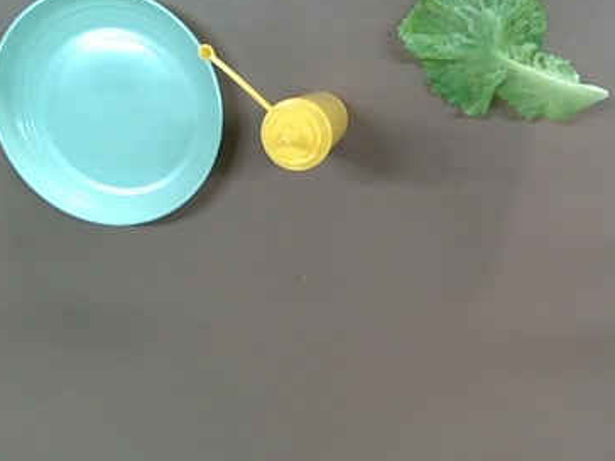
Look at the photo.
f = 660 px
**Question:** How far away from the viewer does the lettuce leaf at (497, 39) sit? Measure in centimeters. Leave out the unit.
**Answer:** 51.9

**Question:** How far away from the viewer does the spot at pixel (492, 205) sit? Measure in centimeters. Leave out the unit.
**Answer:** 56.9

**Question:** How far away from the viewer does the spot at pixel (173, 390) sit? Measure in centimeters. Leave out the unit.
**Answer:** 65.9

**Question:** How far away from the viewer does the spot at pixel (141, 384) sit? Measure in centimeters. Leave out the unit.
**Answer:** 66.2

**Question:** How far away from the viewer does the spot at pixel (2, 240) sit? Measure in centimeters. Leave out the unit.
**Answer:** 64.9

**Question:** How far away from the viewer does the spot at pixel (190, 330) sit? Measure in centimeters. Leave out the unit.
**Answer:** 64.1

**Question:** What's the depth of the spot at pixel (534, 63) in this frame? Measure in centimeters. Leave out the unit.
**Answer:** 52.4

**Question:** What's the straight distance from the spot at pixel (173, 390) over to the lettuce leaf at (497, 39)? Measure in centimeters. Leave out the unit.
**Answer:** 44.5

